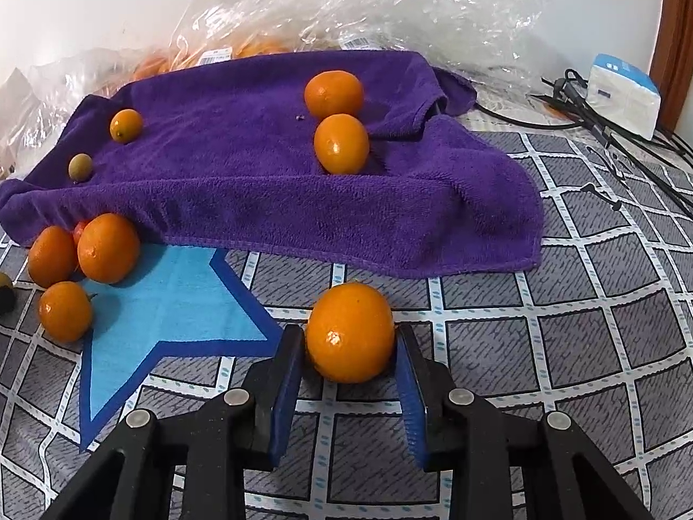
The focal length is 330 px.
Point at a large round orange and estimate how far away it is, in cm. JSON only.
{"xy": [348, 329], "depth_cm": 10.3}
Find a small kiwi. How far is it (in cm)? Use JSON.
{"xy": [80, 167], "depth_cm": 20.4}
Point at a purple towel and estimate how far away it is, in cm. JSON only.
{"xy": [221, 167], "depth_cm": 20.1}
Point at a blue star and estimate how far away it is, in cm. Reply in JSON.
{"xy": [182, 302], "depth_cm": 14.1}
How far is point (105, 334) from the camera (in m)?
0.129
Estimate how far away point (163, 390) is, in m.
0.113
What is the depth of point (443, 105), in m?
0.199
